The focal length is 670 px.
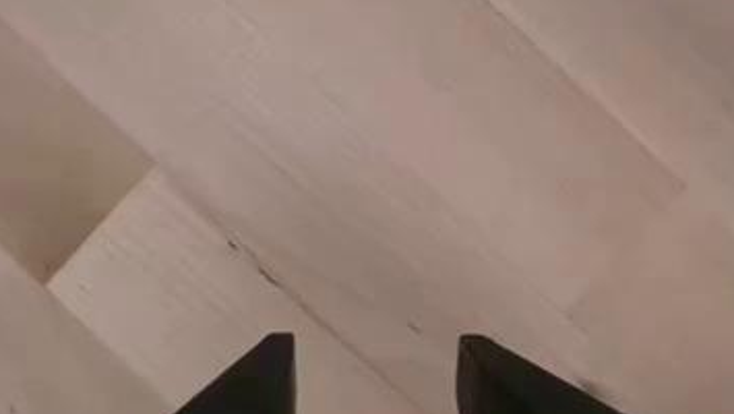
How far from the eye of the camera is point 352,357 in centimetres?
18.0

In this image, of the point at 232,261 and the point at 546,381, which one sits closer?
the point at 546,381

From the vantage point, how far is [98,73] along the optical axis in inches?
7.11

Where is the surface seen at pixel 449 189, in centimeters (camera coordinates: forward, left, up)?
(18.2, -2.2, 0.4)

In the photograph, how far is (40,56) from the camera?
180 millimetres

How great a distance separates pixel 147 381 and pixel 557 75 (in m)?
0.138

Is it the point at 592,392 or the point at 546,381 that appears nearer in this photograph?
the point at 546,381

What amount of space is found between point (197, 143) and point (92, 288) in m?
0.050

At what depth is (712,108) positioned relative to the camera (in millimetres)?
184

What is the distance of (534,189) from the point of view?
0.599ft

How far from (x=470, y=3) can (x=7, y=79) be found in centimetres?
12.8

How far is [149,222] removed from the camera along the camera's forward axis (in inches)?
7.08

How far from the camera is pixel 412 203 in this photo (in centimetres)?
18.2

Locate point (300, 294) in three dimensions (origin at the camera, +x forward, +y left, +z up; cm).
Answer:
(18.0, 1.8, -2.4)

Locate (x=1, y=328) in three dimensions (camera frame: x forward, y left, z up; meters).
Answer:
(0.178, 0.102, -0.034)

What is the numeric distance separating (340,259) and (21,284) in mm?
89

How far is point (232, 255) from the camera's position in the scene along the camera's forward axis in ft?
0.591

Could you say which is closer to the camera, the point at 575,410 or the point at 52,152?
the point at 575,410

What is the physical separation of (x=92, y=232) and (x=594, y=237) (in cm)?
13.6

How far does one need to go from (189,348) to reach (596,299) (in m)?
0.111

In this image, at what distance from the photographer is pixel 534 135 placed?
0.183 m
